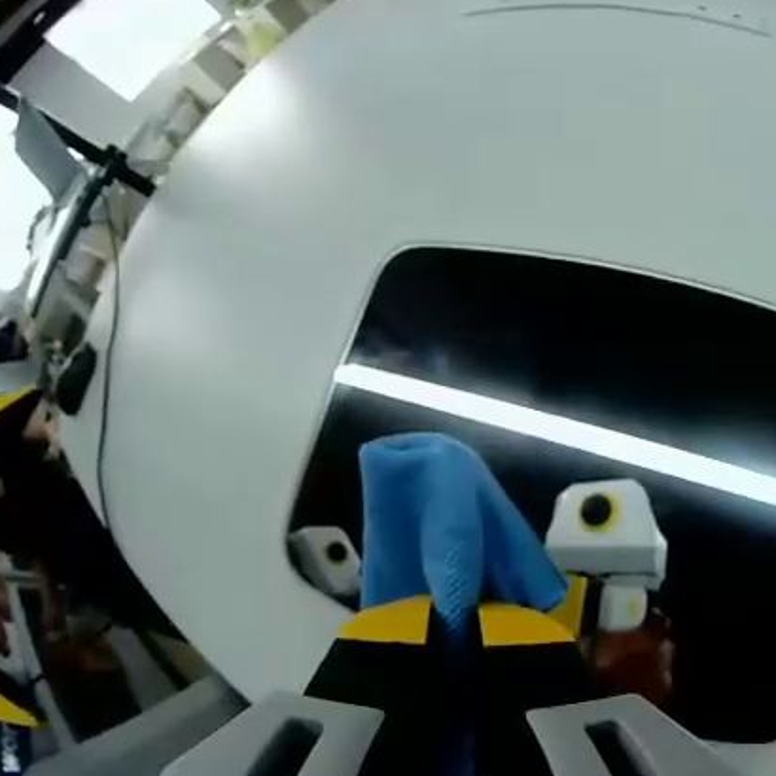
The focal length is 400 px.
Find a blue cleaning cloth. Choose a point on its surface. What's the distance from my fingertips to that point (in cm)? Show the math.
Where the fingertips would meet: at (466, 582), depth ≈ 12.8 cm
Blue cleaning cloth: at (445, 534), depth ≈ 11.2 cm
Ahead = object depth - fingertip depth = 11.2 - 12.8 = -1.6 cm
Right of the fingertips ≈ -0.8 cm
Down from the fingertips ≈ -2.2 cm
Total distance = sqrt(ahead^2 + right^2 + down^2) = sqrt((-1.6)^2 + (-0.8)^2 + (-2.2)^2) = 2.8 cm
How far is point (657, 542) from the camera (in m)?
0.11
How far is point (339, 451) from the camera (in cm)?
16.6
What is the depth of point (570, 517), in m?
0.12
